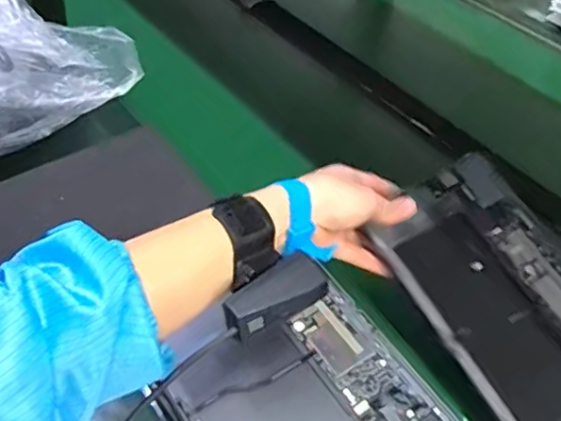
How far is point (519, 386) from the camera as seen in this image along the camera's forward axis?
0.501 meters

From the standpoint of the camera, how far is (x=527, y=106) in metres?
1.157

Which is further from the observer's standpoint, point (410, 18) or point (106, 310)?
point (410, 18)

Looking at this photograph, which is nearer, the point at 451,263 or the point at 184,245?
the point at 184,245

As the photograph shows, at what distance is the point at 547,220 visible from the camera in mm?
682

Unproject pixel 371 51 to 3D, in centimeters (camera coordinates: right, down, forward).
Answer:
(19.8, -35.2, 131.4)

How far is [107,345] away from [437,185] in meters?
0.353

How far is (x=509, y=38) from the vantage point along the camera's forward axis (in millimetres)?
1122

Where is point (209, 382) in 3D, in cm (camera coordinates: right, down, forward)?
(-5.4, 12.9, 45.4)

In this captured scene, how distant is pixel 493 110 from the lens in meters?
1.198

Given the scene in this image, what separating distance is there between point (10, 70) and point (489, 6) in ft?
2.798

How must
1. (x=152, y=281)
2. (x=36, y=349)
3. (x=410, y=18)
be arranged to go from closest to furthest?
(x=36, y=349) → (x=152, y=281) → (x=410, y=18)

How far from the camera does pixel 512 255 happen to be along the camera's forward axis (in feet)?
1.817

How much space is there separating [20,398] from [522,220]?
463 mm

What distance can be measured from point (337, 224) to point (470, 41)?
0.848 meters

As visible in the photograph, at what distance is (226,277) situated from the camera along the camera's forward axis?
40.2cm

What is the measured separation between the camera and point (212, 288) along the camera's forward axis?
0.399 m

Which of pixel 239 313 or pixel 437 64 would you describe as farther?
pixel 437 64

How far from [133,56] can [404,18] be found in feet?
2.527

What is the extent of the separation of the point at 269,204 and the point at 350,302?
12.7 centimetres

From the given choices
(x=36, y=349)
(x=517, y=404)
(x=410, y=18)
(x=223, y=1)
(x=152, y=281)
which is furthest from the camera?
(x=410, y=18)

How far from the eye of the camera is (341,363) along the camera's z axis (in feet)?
1.544

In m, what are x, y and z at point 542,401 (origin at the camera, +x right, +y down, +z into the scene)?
(0.206, 0.150, 0.499)
